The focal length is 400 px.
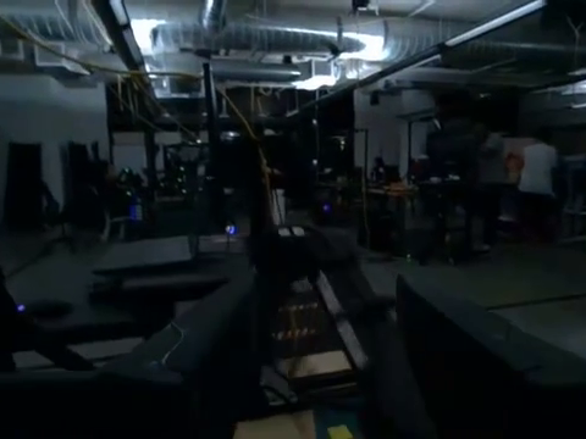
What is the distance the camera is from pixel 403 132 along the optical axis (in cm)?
532.2

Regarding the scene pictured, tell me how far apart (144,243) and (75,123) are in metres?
4.060

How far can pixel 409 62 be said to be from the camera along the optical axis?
14.447 ft

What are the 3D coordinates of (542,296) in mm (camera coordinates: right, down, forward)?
(2172, 676, 3437)

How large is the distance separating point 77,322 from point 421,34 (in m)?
4.656

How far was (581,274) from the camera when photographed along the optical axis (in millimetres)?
3994

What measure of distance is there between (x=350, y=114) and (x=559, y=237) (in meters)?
3.078

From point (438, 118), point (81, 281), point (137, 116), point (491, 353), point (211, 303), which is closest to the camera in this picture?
point (491, 353)

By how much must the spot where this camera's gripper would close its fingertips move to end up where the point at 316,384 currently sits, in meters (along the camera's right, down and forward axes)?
(0.034, 0.289, 0.626)

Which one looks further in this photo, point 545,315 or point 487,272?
point 487,272

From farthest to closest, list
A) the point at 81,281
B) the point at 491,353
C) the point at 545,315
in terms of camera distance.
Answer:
the point at 545,315 → the point at 81,281 → the point at 491,353

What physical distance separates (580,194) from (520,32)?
2097 millimetres

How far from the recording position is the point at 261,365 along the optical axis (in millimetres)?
757

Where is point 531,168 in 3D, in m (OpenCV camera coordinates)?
(2.870, -0.610, 4.763)

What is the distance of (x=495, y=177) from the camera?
4815 mm

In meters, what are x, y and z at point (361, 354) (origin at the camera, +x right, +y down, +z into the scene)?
(0.055, 0.108, 0.316)

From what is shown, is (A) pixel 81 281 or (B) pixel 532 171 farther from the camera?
(B) pixel 532 171

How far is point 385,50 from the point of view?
4613mm

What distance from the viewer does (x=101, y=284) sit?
103.3cm

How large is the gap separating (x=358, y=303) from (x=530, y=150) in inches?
208.32

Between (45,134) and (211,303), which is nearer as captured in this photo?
(211,303)

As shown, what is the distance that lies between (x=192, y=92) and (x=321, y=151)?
1.830 meters

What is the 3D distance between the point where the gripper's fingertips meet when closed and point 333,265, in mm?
270

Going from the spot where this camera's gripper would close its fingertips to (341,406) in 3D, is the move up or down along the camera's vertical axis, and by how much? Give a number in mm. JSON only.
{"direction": "down", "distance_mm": 281}

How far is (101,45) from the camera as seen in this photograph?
3.681m

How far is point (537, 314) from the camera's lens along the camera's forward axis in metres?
3.103

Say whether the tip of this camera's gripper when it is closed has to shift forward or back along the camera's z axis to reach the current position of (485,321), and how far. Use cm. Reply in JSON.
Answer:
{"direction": "back", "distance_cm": 3.5}
